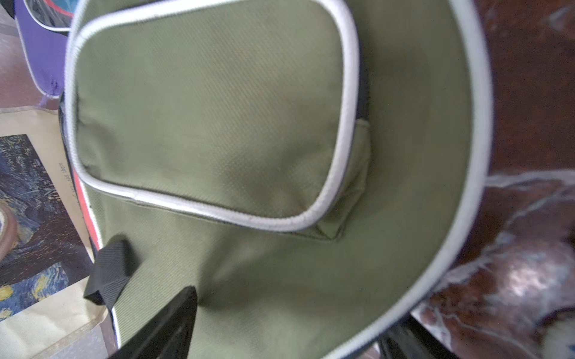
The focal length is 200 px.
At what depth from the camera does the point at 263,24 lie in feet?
0.232

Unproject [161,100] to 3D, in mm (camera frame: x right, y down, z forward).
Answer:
(-52, -32, 88)

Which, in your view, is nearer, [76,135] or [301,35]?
[301,35]

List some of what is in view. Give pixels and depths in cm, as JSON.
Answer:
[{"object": "olive case", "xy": [218, 124], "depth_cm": 7.8}]

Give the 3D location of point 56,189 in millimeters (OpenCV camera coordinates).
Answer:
(-309, 11, 276)

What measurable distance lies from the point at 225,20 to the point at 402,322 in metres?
0.119

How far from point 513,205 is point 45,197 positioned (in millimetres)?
435

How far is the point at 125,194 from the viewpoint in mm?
98

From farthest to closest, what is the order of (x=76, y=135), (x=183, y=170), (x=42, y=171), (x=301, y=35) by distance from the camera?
(x=42, y=171), (x=76, y=135), (x=183, y=170), (x=301, y=35)

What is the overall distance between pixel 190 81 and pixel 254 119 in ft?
0.105

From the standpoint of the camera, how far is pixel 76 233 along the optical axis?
0.261 metres

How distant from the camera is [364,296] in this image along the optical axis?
7.5 cm

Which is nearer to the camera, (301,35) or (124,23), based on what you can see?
(301,35)

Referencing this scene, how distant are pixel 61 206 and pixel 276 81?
35.8 cm

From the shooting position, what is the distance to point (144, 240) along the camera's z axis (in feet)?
0.356

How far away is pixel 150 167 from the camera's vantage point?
93mm

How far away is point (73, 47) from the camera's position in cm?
10.0

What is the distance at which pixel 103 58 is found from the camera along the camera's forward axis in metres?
0.096
